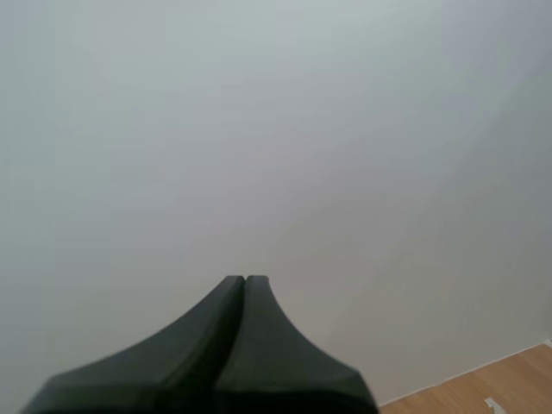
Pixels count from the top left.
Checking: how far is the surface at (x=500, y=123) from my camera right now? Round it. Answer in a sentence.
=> The range from the camera to the surface at (x=500, y=123) is 0.50m.
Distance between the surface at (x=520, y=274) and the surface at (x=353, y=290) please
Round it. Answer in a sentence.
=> In the real scene, the surface at (x=520, y=274) and the surface at (x=353, y=290) are separated by 0.29m, point to point.
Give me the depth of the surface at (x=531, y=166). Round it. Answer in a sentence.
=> The depth of the surface at (x=531, y=166) is 0.52m.
